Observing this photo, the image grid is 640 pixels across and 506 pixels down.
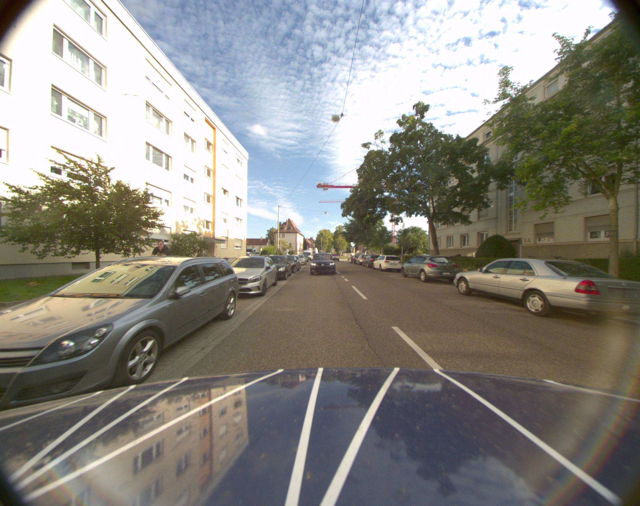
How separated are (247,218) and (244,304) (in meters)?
27.3

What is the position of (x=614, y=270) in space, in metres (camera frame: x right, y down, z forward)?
(10.35, 0.54, 7.94)

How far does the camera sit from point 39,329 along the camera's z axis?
2.43 meters

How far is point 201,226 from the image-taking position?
70.4 ft

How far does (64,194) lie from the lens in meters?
7.68

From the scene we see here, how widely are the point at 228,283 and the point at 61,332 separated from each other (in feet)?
10.4

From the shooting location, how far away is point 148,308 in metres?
3.04

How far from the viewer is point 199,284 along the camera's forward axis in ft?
13.8

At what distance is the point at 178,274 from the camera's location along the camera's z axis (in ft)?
12.5

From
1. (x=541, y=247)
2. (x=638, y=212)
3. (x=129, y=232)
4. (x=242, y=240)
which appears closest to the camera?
(x=129, y=232)

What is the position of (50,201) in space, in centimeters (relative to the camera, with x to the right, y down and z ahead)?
(-955, -191, 794)

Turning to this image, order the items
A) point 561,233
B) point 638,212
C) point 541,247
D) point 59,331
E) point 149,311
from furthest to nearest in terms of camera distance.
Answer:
1. point 541,247
2. point 561,233
3. point 638,212
4. point 149,311
5. point 59,331

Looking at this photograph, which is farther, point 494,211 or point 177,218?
point 494,211

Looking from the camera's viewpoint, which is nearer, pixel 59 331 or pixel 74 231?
pixel 59 331

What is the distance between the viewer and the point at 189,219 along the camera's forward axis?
19.7m

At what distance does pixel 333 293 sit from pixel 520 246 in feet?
67.6

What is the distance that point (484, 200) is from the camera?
2072 cm

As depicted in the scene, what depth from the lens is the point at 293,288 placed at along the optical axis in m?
10.9

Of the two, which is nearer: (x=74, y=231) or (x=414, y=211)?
(x=74, y=231)

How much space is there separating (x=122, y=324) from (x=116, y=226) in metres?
9.24

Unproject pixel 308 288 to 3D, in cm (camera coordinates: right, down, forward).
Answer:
(-60, 159, 1079)

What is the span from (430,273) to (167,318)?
11.5 meters

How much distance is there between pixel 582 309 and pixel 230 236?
93.0 feet
